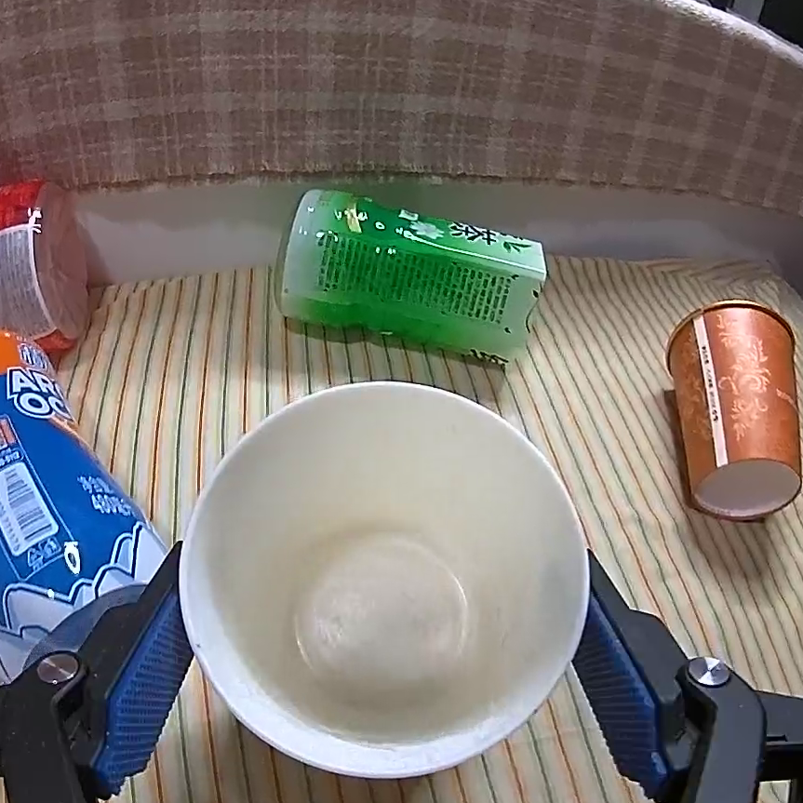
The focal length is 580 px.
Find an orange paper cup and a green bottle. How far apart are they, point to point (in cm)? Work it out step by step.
Orange paper cup: pixel (738, 414), depth ≈ 20.9 cm
Green bottle: pixel (408, 275), depth ≈ 24.8 cm
Gap in the image plane ≈ 15.2 cm
Depth gap = 24.8 - 20.9 = 3.9 cm
Straight-line distance = sqrt(gap in the image plane^2 + depth gap^2) = sqrt(15.2^2 + 3.9^2) = 15.7 cm
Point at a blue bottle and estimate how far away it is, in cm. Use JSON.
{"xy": [22, 489], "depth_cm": 13.4}
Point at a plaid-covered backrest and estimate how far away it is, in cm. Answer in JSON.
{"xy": [282, 69], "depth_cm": 22.9}
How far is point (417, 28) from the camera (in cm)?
22.7
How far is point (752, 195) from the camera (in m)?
0.345
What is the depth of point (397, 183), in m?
0.290
